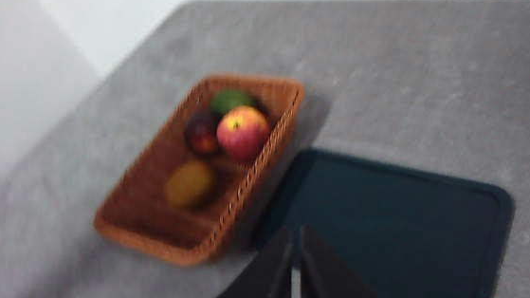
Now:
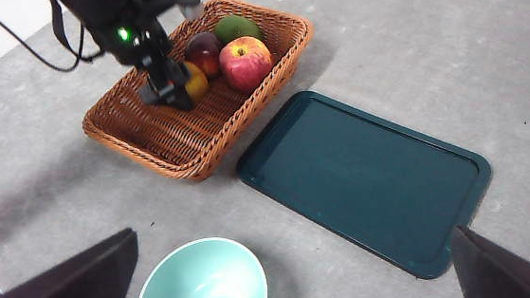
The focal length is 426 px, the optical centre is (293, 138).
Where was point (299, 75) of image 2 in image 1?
[299, 134]
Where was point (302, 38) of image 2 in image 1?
[295, 99]
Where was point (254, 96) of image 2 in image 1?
[256, 165]
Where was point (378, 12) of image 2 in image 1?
[367, 58]
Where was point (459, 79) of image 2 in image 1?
[459, 109]
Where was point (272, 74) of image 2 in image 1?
[270, 140]
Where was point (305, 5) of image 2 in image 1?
[294, 64]
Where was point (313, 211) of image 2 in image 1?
hidden
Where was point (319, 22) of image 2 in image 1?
[310, 78]
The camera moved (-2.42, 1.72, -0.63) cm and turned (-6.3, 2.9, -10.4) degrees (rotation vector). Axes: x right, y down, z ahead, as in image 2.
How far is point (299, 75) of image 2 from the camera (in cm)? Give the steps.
Same point in image 1: (299, 134)
Lens distortion: small
Corrected for the turn = (299, 134) rotated by (6.3, -2.9, 10.4) degrees = (282, 86)
Shift in x = 282 − 299 = -17 px
Pixels from centre = 282 − 293 = -11 px
Depth = (focal length × move right − pixels from centre × move ahead) ÷ shift = (426 × (-2.42) − (-11) × (-0.63)) ÷ (-17) = (-1030.92 − 6.93) ÷ (-17) = -1037.85 ÷ (-17) = 61.0 cm
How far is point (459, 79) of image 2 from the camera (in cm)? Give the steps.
Same point in image 1: (459, 109)
Lens distortion: small
Corrected for the turn = (459, 109) rotated by (6.3, -2.9, 10.4) degrees = (443, 91)
Shift in x = 443 − 459 = -16 px
Pixels from centre = 443 − 293 = 150 px
Depth = (focal length × move right − pixels from centre × move ahead) ÷ shift = (426 × (-2.42) − 150 × (-0.63)) ÷ (-16) = (-1030.92 − (-94.5)) ÷ (-16) = -936.42 ÷ (-16) = 58.5 cm
